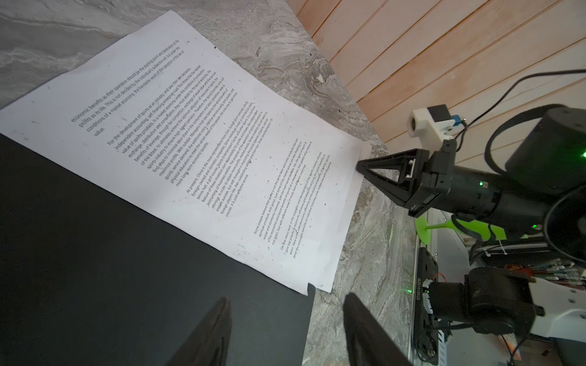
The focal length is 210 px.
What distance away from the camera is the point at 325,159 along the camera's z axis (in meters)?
0.35

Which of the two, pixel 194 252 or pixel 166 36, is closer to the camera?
pixel 194 252

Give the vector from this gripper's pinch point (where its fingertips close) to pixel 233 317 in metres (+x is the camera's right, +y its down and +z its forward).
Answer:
(-0.050, 0.064, 0.102)

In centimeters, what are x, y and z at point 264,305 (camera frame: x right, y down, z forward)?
(-2.3, 11.6, 21.7)

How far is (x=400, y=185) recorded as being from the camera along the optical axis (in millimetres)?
266

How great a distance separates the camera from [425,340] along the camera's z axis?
36.6 centimetres

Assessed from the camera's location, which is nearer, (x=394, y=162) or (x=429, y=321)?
(x=394, y=162)

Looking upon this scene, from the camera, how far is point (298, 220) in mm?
278

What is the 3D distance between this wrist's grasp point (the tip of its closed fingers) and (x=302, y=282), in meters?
0.17

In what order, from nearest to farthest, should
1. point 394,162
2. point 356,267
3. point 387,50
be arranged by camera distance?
point 394,162 < point 356,267 < point 387,50

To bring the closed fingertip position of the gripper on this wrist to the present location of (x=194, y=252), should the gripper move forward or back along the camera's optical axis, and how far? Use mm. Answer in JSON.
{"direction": "forward", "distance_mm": 98}

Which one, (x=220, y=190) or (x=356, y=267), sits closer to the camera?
(x=220, y=190)

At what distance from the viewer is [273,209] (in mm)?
258

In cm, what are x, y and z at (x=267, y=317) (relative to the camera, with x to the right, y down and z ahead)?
(-2.0, 12.7, 21.6)

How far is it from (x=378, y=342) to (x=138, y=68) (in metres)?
0.28

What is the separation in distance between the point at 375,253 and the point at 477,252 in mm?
508

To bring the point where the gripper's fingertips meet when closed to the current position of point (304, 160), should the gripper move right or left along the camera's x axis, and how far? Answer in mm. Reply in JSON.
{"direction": "right", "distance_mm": 27}

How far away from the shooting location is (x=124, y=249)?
0.16 m

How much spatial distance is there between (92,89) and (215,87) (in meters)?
0.12

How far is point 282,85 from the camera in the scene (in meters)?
0.34

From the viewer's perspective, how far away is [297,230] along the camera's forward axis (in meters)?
0.27

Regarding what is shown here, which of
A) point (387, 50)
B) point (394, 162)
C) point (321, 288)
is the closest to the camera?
point (321, 288)

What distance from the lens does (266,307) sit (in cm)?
21.8

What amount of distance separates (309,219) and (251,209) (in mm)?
89

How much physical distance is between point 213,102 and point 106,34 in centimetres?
10.8

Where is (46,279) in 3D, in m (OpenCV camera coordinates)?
(-0.158, 0.056, 0.134)

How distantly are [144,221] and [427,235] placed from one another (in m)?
0.58
